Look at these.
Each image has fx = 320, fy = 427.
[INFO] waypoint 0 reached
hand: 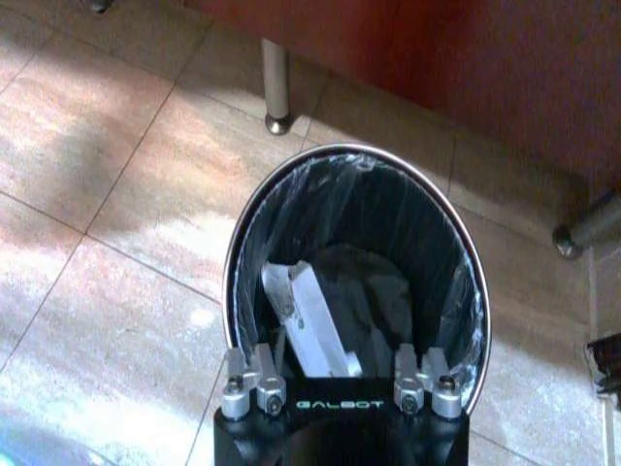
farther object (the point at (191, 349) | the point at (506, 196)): The point at (506, 196).
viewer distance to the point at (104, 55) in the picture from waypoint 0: 70.7 centimeters.
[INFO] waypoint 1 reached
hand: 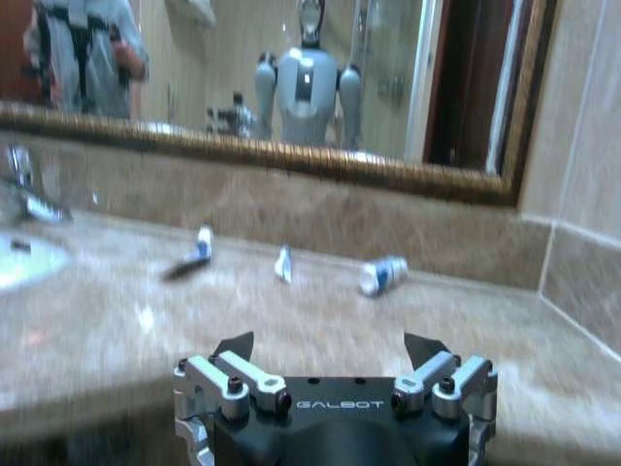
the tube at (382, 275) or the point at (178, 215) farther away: The point at (178, 215).
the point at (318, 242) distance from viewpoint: 70.4 centimeters.
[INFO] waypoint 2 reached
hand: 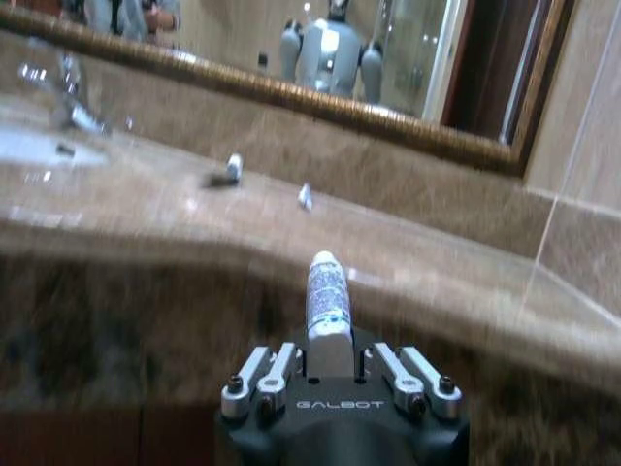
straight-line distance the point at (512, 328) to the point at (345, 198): 44.1 centimeters.
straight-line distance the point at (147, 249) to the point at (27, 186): 16.9 centimeters.
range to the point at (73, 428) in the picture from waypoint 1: 30.3 centimeters.
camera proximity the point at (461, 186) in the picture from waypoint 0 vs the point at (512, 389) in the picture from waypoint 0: The point at (512, 389) in the picture from waypoint 0.
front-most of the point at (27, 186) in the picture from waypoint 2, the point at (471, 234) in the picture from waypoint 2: The point at (27, 186) in the picture from waypoint 2.
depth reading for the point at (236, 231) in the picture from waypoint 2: 42.1 centimeters.
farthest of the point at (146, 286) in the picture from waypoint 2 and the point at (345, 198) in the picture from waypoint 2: The point at (345, 198) in the picture from waypoint 2.
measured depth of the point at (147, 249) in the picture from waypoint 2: 35.9 centimeters.
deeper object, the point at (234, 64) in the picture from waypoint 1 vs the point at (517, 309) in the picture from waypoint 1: The point at (234, 64) in the picture from waypoint 1.
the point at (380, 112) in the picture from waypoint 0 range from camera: 70.3 centimeters.
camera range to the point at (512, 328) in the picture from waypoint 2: 38.3 centimeters.
